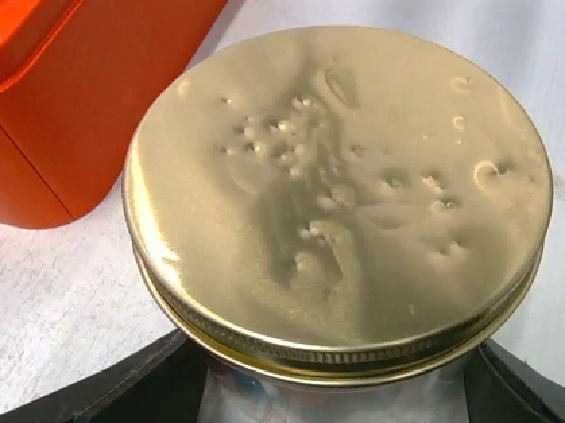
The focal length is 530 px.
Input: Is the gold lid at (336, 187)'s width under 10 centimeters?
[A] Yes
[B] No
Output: A
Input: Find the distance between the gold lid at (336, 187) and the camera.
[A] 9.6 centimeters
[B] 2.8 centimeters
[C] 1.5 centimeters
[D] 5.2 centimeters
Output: A
